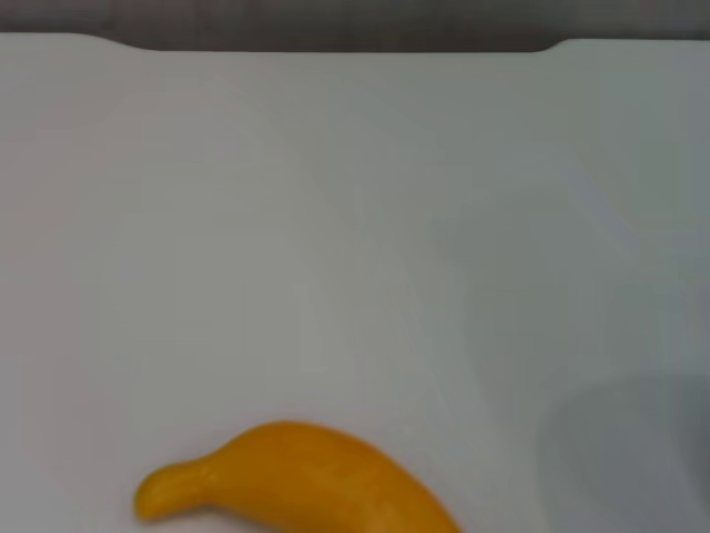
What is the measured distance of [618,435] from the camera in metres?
0.31

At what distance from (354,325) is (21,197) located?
196 millimetres

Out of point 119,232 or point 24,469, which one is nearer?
point 24,469

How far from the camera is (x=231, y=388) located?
0.991 ft

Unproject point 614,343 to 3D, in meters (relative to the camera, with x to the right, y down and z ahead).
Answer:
(0.134, 0.037, 0.343)

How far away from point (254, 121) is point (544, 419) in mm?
261

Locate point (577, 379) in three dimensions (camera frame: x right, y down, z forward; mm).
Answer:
(110, 52, 325)

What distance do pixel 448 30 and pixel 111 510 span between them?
444 millimetres

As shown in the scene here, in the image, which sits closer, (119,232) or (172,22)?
(119,232)

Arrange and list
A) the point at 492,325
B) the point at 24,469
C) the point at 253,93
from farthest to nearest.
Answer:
the point at 253,93, the point at 492,325, the point at 24,469

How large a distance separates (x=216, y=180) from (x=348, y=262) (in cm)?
9.8

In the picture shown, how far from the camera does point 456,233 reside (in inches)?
15.27

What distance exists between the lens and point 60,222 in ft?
1.19

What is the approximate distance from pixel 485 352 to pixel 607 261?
0.10 meters

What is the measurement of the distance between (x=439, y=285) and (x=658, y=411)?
119 mm

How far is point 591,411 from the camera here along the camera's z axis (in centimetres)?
31.3

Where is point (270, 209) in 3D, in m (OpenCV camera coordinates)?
(-0.045, -0.035, 0.388)

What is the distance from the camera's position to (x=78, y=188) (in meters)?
0.38

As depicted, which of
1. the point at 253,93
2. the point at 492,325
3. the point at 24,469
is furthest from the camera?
the point at 253,93

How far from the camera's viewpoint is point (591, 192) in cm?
42.8

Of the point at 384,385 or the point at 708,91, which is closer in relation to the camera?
the point at 384,385

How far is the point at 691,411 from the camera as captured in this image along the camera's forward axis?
320 mm

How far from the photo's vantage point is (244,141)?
1.402 ft
